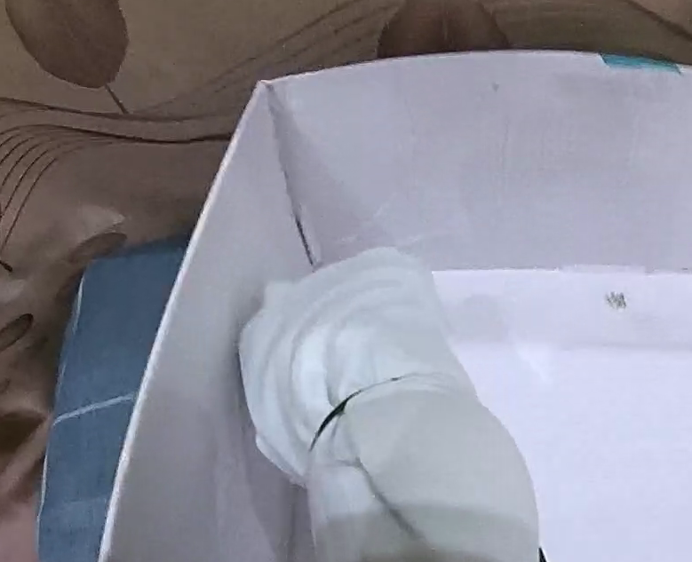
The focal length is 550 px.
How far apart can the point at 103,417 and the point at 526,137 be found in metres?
0.224

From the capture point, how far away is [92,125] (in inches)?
9.55

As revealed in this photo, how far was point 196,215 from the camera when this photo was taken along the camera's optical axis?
0.316 m

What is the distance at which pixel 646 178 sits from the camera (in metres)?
0.198

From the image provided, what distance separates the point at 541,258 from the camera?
0.236 metres

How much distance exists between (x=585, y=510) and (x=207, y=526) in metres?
0.133

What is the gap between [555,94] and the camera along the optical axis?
7.02 inches

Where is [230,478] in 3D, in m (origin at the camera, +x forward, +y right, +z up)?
(0.150, -0.035, -0.055)

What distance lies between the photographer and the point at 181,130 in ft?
0.825

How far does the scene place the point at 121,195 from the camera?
0.295 metres

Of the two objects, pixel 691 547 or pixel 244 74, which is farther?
pixel 244 74

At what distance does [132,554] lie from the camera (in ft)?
0.328

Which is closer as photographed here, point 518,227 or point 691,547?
point 691,547

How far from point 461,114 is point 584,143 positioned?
1.91 inches

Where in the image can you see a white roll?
(393,476)

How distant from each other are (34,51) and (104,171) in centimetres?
9.1

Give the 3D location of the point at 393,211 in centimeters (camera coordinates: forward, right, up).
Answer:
(22.3, 1.8, 2.9)

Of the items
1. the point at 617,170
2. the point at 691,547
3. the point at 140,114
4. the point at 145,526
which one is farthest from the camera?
the point at 140,114
